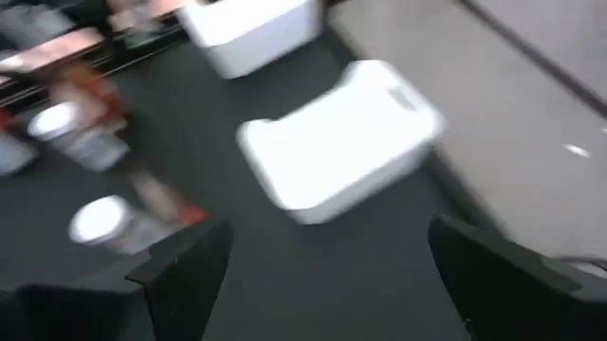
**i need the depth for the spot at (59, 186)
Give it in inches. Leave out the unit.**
19.3

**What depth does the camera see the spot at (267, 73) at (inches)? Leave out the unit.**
20.9

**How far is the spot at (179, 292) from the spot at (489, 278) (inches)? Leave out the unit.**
3.0

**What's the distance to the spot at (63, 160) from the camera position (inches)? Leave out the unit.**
20.3

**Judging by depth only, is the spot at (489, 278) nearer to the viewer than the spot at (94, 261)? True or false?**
true

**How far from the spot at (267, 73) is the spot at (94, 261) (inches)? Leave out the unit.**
15.3

